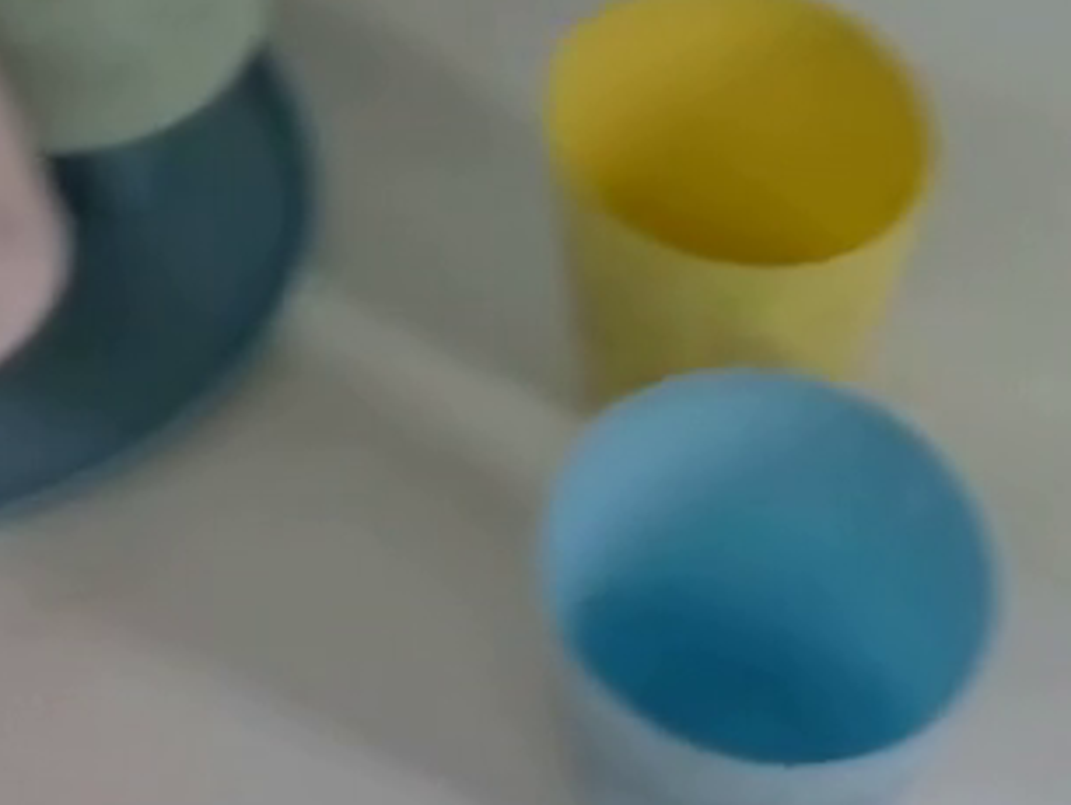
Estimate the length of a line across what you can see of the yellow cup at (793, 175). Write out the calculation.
True size ≈ 7.1 cm
Opposite edges: (565, 199), (931, 161)
Size in pixels = √((931 − 565)² + (199 − 161)²) = 368 px
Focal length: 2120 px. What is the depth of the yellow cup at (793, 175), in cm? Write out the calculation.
Distance = focal length × true size / size in pixels = 2120 × 7.1 / 368 = 40.9 cm
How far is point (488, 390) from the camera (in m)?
0.460
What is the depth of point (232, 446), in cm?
44.3
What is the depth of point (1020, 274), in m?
0.497
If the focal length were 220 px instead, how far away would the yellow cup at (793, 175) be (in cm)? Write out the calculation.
Distance = focal length × true size / size in pixels = 220 × 7.1 / 368 = 4.2 cm
